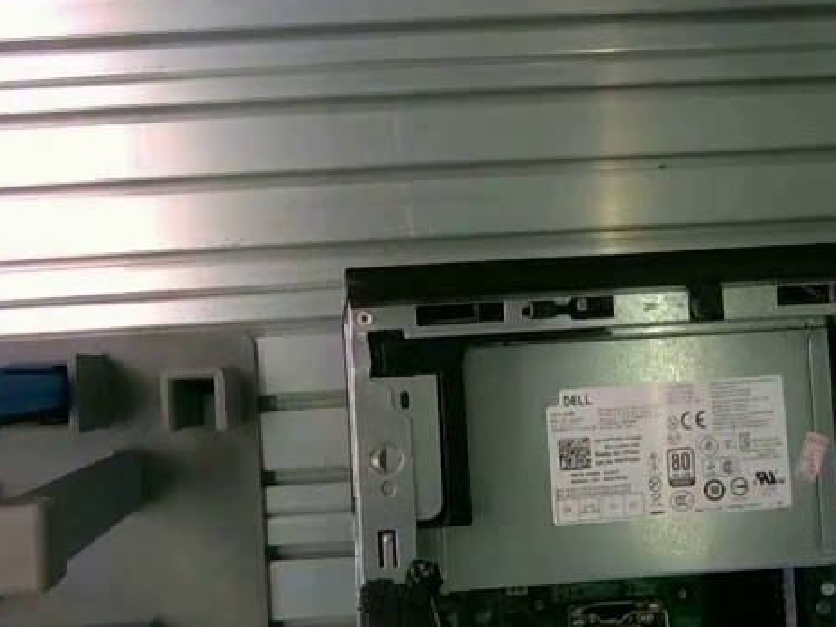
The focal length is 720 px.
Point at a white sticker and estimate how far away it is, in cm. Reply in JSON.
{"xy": [640, 451], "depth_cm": 22.4}
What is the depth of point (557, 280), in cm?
21.4
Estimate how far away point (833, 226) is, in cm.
38.8
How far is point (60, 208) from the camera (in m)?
0.38
